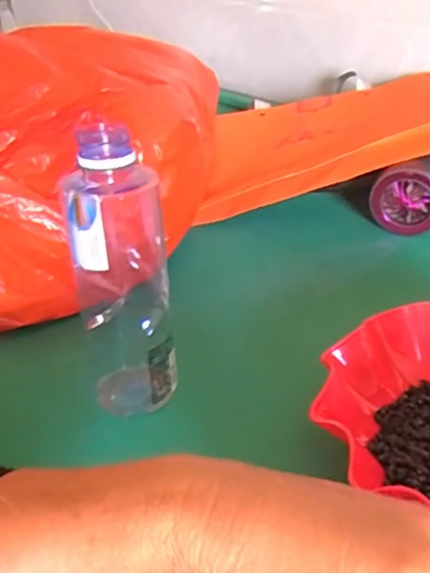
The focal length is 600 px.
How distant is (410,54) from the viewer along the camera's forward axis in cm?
70.5

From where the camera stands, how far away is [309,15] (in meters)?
0.80

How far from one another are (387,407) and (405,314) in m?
0.07

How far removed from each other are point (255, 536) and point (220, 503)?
17 millimetres

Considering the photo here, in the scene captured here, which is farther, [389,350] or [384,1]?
[384,1]

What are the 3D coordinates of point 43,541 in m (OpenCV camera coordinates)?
(-0.060, 0.089, 0.212)

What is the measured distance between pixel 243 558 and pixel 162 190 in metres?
0.34

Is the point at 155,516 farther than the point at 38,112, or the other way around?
the point at 38,112

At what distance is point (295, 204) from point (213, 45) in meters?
0.53

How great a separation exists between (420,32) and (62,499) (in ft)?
2.17

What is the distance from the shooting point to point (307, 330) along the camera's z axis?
51.0 centimetres

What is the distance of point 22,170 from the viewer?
0.43 metres

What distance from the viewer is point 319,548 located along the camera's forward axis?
18.7 centimetres

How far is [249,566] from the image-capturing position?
190 millimetres

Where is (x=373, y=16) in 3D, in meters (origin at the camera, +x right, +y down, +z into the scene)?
(0.192, -0.327, 0.716)

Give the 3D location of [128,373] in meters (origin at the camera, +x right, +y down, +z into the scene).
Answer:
(-0.062, 0.062, 0.430)

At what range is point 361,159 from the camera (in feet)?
1.85

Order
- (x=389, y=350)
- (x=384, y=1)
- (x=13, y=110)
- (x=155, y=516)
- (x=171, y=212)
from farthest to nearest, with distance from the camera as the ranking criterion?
1. (x=384, y=1)
2. (x=171, y=212)
3. (x=13, y=110)
4. (x=389, y=350)
5. (x=155, y=516)

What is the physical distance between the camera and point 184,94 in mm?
525

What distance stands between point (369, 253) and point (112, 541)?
16.43 inches

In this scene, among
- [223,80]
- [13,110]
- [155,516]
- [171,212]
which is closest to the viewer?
[155,516]

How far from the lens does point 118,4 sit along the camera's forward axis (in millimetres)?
1077

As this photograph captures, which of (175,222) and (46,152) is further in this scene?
(175,222)
